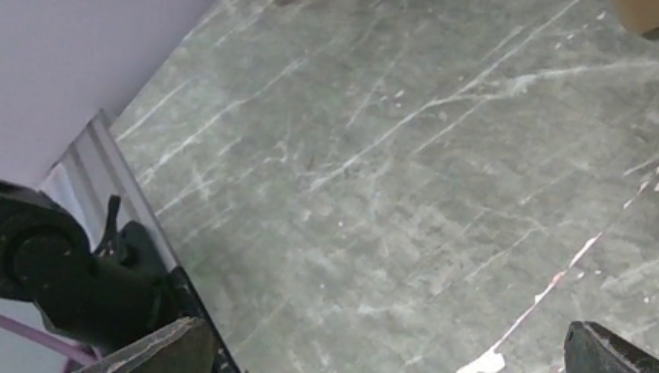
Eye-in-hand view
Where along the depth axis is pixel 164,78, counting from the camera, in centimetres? Somewhere near 70.5 cm.
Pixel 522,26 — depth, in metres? Roughly 0.432 m.
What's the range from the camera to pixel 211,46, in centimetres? Roughly 67.5 cm from the viewpoint.
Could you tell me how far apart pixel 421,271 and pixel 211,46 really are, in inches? Somewhere around 14.8 in.
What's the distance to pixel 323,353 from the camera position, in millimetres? Close to 408 mm.
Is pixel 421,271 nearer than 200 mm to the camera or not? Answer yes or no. No.
